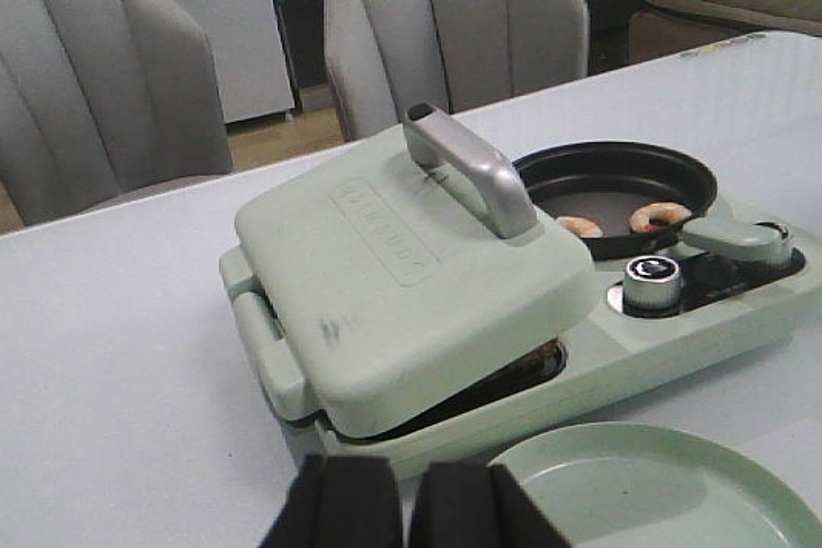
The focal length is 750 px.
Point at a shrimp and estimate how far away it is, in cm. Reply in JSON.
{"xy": [660, 215], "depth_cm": 54.9}
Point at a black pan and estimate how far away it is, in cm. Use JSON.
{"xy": [599, 181], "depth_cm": 62.0}
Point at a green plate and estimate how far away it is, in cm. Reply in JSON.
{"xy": [691, 528], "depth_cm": 39.0}
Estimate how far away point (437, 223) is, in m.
0.45
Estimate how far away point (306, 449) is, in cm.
48.3
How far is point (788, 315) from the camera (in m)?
0.46
